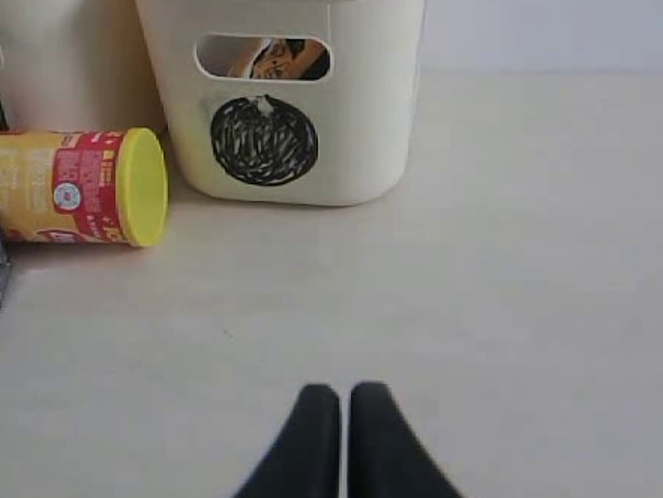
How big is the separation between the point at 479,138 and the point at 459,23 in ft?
0.458

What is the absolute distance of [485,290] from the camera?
41.3cm

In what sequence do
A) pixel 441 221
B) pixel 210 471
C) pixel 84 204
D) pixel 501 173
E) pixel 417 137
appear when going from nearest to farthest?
pixel 210 471 < pixel 84 204 < pixel 441 221 < pixel 501 173 < pixel 417 137

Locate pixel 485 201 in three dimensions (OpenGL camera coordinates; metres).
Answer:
(0.102, 0.031, -0.485)

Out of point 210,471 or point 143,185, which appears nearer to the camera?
point 210,471

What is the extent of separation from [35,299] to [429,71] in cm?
39.6

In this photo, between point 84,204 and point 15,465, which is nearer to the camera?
point 15,465

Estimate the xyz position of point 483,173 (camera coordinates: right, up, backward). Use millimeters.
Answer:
(107, 53, -515)

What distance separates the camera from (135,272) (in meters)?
0.440

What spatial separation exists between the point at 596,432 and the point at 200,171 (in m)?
0.288

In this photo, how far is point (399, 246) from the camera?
0.450 m

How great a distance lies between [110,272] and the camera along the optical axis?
441 mm

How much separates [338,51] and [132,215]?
149 millimetres

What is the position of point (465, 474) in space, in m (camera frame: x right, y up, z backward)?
(0.057, -0.096, -0.316)

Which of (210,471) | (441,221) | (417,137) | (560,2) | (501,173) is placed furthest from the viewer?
(560,2)

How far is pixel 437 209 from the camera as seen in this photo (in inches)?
18.94

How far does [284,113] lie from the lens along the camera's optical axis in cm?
44.1

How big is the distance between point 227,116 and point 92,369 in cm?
16.9

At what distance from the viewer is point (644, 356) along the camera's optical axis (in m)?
0.367

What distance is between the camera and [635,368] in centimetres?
36.1

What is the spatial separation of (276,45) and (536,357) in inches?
9.64

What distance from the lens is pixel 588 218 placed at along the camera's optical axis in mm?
464

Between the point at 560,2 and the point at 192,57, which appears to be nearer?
the point at 192,57
